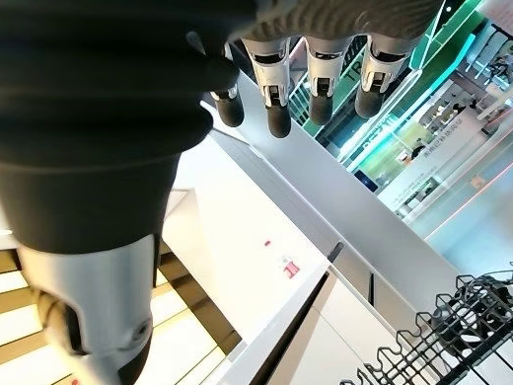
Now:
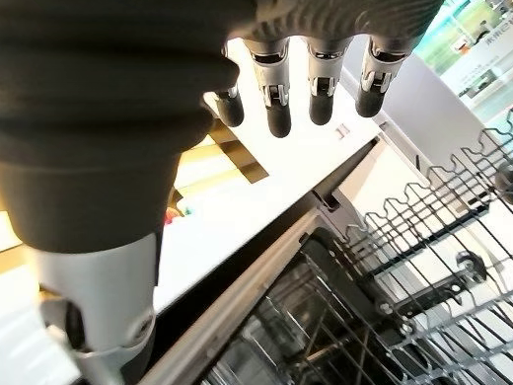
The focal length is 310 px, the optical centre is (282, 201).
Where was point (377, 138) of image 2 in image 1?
[327, 273]
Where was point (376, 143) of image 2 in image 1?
[325, 280]
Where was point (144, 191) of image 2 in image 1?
on the gripper
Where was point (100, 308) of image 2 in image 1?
on the gripper
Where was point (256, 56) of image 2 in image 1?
on the gripper
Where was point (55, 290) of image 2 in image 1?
on the gripper
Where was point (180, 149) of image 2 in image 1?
on the gripper
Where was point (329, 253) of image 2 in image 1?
out of view
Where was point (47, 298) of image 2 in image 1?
on the gripper
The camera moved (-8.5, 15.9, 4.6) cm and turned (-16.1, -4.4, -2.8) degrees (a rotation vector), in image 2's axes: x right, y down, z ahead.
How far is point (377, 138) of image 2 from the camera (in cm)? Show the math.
Match in image 1: (327, 273)
Lens distortion: small
Corrected for the turn = (327, 273) rotated by (16.1, 4.4, 2.8) degrees = (349, 188)
Shift in y = 188 - 138 = 50 px
Pixels from centre = 188 - 201 = -13 px
Depth = (focal length * move down - pixels from centre * move ahead) / shift = (310 * 15.9 - (-13) * 4.6) / 50 = (4929 - (-59.8)) / 50 = 4988.8 / 50 = 99.8 cm
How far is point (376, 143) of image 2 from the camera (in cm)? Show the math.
Match in image 1: (325, 280)
Lens distortion: small
Corrected for the turn = (325, 280) rotated by (16.1, 4.4, 2.8) degrees = (346, 194)
Shift in y = 194 - 143 = 51 px
Pixels from centre = 194 - 201 = -7 px
Depth = (focal length * move down - pixels from centre * move ahead) / shift = (310 * 15.9 - (-7) * 4.6) / 51 = (4929 - (-32.2)) / 51 = 4961.2 / 51 = 97.3 cm
